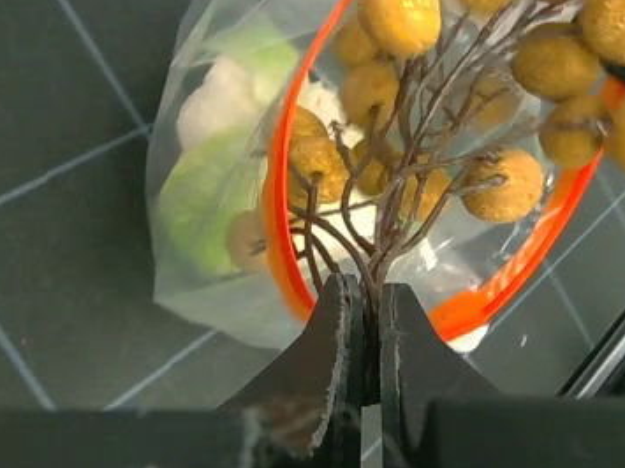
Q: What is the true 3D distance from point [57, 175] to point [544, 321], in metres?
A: I'd say 0.331 metres.
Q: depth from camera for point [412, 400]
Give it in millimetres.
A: Point [412, 400] sits about 82 millimetres away.
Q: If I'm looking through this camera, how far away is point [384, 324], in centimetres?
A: Point [384, 324] sits about 11.3 centimetres away.
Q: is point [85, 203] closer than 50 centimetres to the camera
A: Yes
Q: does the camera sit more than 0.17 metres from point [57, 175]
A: Yes
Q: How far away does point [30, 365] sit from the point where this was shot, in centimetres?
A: Depth: 32.4 centimetres.
